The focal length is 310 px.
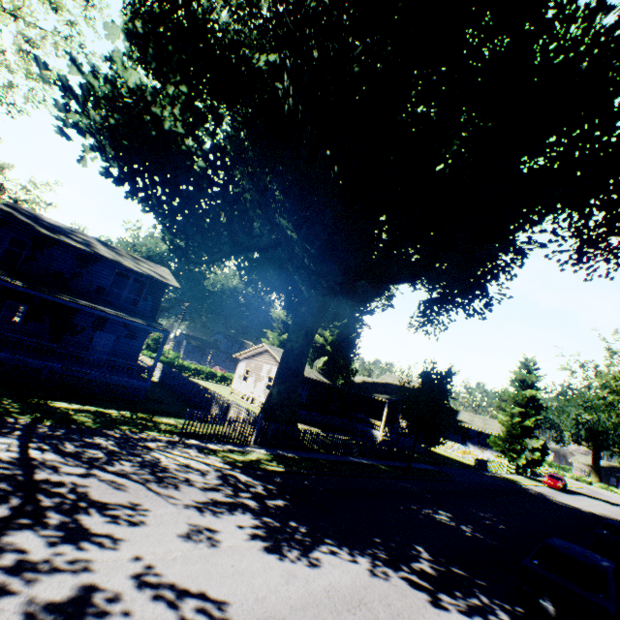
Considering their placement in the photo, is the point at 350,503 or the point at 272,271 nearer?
the point at 350,503

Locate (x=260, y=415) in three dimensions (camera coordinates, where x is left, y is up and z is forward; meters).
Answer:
(2.64, -5.56, 16.41)

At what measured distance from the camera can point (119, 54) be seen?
11516 millimetres

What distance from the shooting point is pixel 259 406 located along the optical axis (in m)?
32.4

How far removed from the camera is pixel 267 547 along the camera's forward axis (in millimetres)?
7211

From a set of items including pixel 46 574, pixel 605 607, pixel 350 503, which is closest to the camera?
pixel 46 574

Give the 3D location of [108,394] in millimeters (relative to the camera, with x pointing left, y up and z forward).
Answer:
(11591, -4888, 17875)

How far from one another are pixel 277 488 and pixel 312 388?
21.7 meters

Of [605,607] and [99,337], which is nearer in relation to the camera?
[605,607]

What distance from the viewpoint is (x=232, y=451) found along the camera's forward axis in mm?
13703

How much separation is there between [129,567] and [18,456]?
5143 mm

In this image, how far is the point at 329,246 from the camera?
15383mm

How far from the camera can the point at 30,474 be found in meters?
7.39

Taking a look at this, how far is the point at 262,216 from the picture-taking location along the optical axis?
603 inches

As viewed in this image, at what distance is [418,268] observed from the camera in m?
19.1

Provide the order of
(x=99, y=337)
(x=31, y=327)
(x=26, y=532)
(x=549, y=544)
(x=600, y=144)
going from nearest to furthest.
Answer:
(x=26, y=532), (x=549, y=544), (x=600, y=144), (x=31, y=327), (x=99, y=337)

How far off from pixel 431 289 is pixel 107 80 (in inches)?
1039

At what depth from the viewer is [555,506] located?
2495 centimetres

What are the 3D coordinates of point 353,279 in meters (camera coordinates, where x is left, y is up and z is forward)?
(-2.89, 2.05, 20.80)

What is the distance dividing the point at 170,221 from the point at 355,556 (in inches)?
570

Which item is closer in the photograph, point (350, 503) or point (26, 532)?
point (26, 532)

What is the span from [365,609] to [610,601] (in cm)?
564

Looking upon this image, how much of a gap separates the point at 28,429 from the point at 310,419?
84.4 ft
